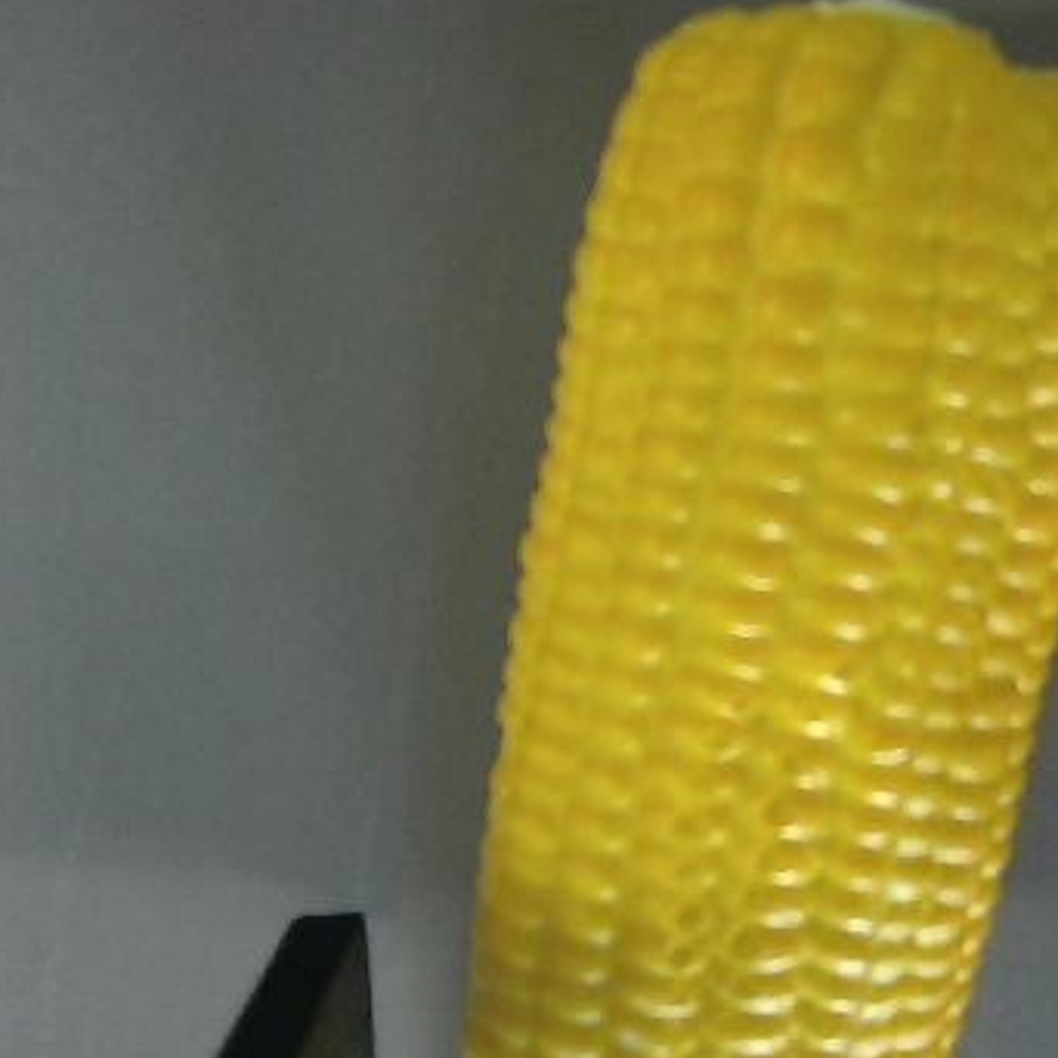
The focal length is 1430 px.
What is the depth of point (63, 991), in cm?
17.0
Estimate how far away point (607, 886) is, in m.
0.124
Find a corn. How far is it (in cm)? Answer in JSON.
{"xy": [836, 360], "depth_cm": 11.8}
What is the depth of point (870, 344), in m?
0.118
